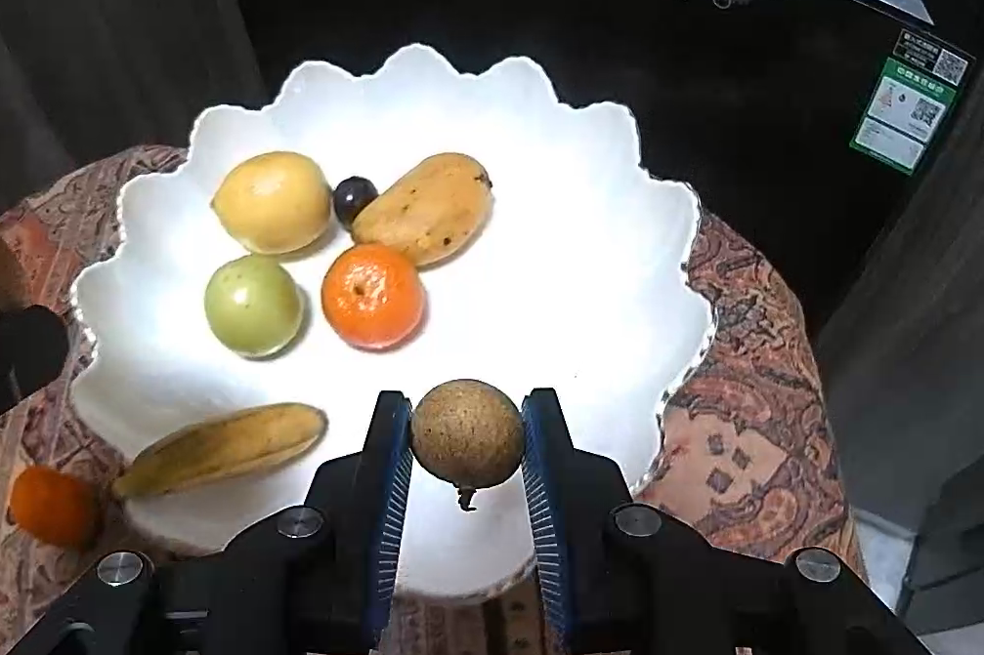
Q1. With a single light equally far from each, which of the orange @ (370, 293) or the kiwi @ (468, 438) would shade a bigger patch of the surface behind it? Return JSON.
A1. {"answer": "the orange"}

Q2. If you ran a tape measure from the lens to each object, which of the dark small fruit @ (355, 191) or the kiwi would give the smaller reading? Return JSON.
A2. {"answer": "the kiwi"}

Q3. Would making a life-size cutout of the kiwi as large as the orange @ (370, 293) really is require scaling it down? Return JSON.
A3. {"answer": "no"}

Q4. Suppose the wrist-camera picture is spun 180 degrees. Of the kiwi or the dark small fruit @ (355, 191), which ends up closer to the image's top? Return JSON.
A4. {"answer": "the kiwi"}

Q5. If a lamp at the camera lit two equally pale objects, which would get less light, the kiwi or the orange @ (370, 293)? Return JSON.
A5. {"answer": "the orange"}

